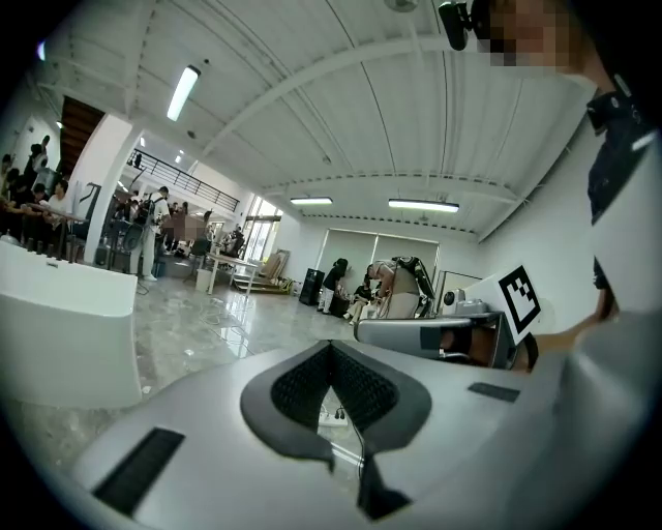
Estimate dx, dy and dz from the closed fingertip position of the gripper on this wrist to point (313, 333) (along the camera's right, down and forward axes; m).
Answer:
(-0.294, 1.167, 2.452)

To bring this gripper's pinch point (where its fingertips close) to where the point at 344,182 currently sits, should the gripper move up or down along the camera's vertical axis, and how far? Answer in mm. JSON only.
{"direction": "up", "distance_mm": 1628}

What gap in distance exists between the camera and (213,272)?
2625mm

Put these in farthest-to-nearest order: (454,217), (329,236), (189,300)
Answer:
1. (329,236)
2. (454,217)
3. (189,300)

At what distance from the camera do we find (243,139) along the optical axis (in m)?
2.135

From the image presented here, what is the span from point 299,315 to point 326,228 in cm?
303.9

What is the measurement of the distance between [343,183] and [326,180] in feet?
1.401

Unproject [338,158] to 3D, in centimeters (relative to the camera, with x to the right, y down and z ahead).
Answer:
(13.9, -176.3, 233.5)

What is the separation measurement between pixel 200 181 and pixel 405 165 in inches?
330.51

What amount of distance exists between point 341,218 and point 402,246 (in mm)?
2120

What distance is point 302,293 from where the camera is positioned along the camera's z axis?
464.1 centimetres

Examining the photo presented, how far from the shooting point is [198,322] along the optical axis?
1.549 meters

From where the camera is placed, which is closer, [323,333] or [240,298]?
[323,333]

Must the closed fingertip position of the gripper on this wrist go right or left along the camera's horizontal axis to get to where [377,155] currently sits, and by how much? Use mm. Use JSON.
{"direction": "right", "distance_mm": 698}

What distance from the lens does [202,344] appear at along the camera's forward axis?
1.217m

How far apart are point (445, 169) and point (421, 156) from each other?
0.424 metres

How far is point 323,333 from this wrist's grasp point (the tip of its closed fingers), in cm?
284.2

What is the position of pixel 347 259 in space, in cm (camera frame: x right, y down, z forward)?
(51.5, -13.4, 481.6)

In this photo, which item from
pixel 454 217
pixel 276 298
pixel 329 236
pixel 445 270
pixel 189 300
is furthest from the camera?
pixel 329 236

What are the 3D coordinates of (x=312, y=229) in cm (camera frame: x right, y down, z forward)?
(-62.1, -121.7, 542.1)

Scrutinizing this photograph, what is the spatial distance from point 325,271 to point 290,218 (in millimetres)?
2680

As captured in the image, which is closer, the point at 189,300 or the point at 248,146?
the point at 189,300

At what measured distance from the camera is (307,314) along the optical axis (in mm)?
3655

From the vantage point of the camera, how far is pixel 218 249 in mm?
3200

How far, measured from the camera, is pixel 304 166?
2743 mm

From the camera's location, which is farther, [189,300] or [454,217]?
[454,217]

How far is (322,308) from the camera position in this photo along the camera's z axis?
420.3 centimetres
